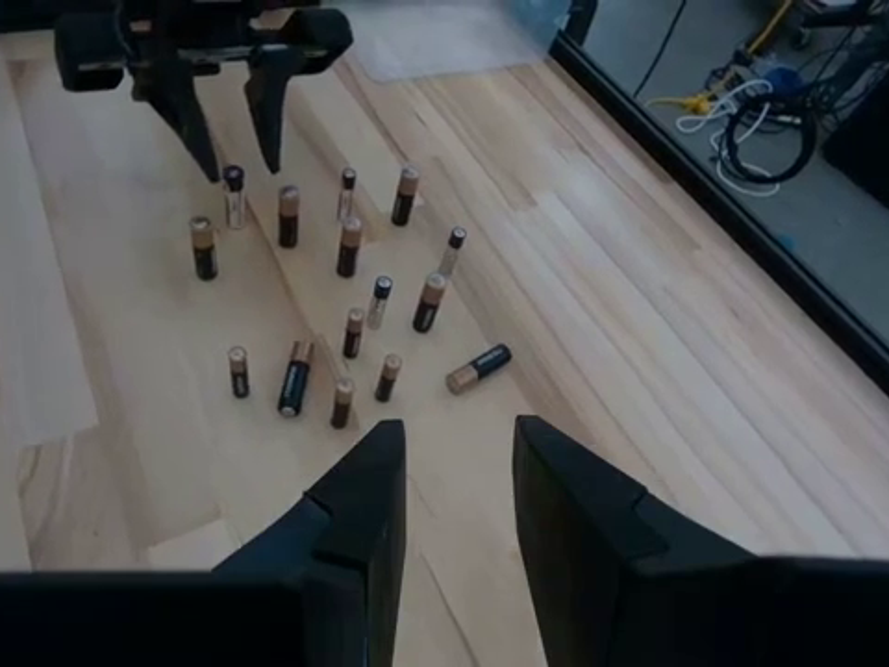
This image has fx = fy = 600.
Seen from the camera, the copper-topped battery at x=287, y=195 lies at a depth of 402 mm.
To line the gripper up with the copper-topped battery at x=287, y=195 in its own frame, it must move 4 mm up.
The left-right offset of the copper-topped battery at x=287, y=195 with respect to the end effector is 81 mm to the left.
